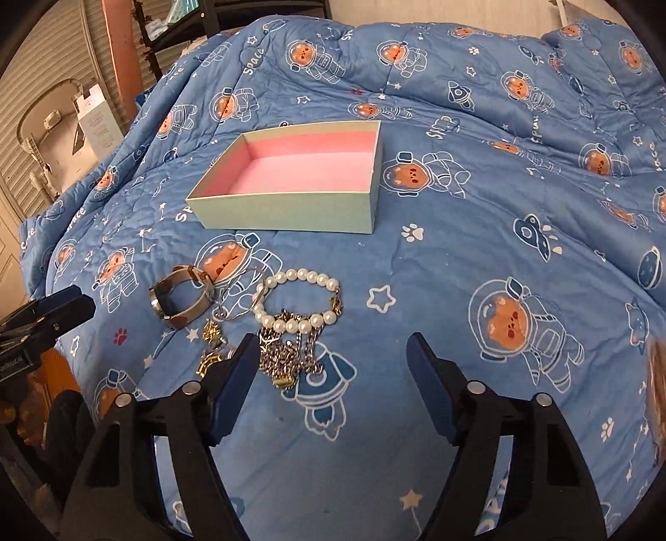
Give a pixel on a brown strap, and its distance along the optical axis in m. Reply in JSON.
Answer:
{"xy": [180, 300], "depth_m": 0.213}

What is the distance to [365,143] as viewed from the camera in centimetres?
30.2

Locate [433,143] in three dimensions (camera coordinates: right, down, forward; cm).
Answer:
(13.2, -16.4, 28.8)

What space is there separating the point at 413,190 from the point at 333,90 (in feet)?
1.14

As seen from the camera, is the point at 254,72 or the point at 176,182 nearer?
the point at 176,182

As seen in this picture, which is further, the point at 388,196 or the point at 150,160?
the point at 150,160

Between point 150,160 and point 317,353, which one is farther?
point 150,160

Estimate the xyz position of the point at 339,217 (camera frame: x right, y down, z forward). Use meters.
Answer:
(0.006, -0.044, 0.222)

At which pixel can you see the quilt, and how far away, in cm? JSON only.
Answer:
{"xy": [499, 207], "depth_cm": 22.4}

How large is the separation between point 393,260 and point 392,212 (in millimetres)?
61

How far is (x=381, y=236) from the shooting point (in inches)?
8.89

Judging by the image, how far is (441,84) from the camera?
35.1 centimetres

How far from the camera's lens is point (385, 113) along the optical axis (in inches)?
15.96

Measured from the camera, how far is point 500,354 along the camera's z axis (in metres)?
0.15

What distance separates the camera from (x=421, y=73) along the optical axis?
1.172 feet

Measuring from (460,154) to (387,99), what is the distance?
10.05 inches

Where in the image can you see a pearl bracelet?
(298, 300)

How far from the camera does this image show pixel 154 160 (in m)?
0.44

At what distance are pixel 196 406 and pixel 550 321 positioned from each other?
9.38 inches

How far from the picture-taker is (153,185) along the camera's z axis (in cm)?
38.5

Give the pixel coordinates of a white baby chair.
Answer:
(50,121)
